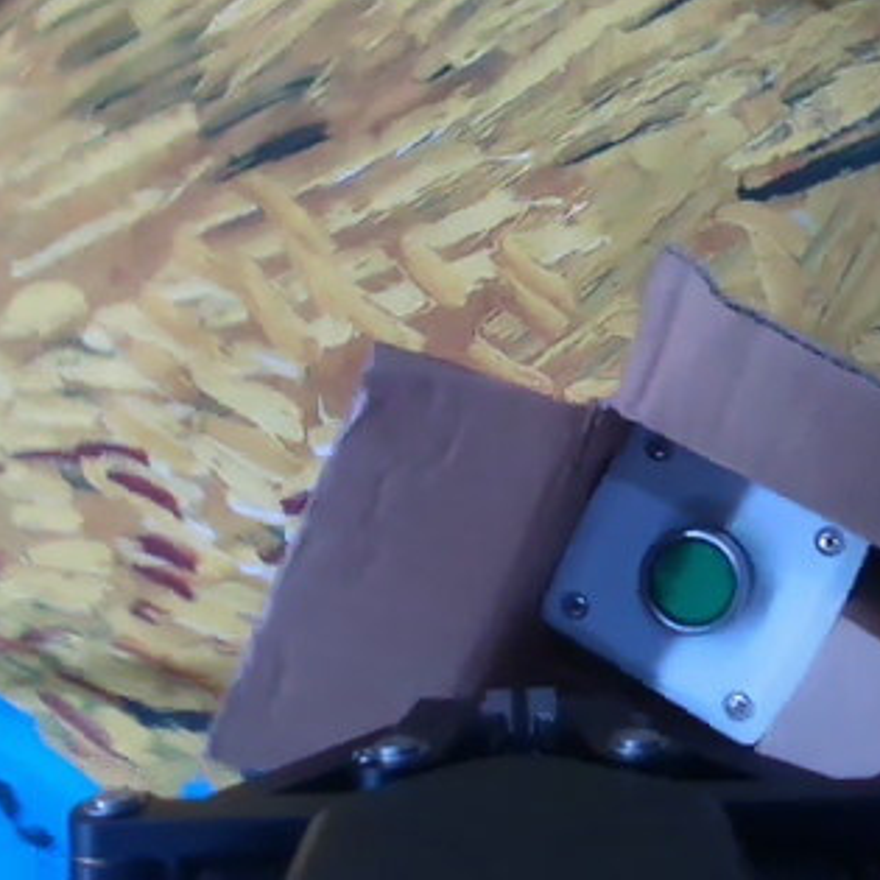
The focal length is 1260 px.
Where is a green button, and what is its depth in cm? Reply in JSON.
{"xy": [694, 576], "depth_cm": 34.7}
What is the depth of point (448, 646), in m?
0.302
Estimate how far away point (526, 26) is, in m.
0.444
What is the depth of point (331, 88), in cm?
46.1
